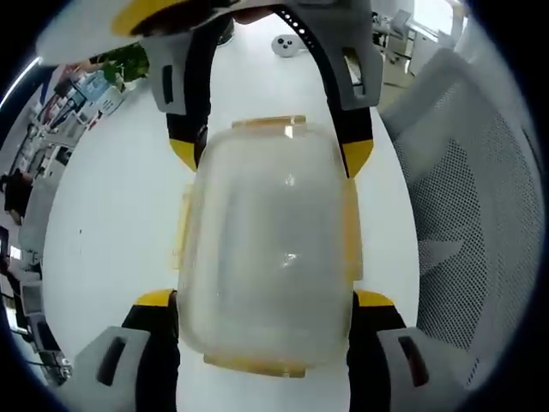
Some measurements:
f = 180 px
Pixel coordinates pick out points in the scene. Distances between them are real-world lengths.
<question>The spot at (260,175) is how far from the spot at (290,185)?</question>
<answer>2.8 cm</answer>
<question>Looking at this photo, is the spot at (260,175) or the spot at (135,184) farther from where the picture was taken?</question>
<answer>the spot at (135,184)</answer>
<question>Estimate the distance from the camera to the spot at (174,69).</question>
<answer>6.5 cm</answer>
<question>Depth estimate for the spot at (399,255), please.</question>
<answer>15.0 cm</answer>
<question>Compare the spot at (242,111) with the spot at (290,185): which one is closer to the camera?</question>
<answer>the spot at (290,185)</answer>
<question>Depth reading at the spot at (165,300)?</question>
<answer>8.1 cm</answer>
